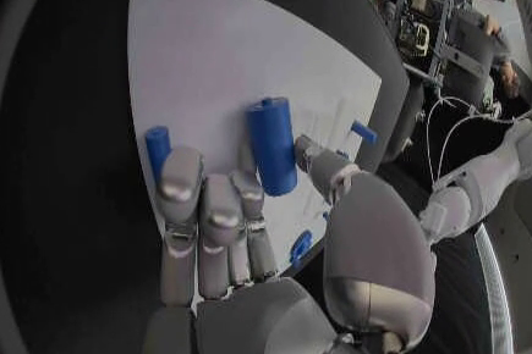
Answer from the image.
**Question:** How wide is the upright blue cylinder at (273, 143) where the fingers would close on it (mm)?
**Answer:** Around 32 millimetres across.

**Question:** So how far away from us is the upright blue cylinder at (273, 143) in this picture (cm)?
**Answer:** That's 11.7 centimetres.

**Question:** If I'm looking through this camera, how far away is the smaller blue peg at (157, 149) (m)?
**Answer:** 0.077 metres.

